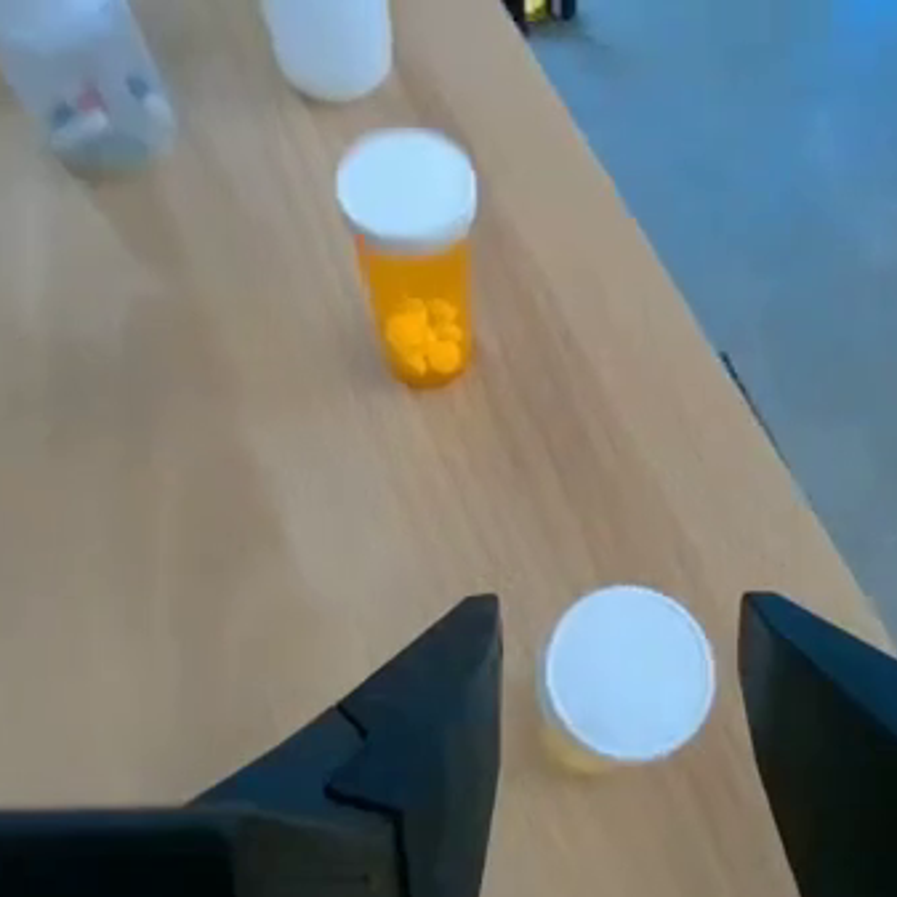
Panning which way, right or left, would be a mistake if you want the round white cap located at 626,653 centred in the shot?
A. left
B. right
A
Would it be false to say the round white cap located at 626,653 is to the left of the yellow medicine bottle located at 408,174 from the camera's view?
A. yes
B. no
A
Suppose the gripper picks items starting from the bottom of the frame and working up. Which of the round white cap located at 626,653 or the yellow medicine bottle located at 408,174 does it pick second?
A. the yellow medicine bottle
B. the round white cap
A
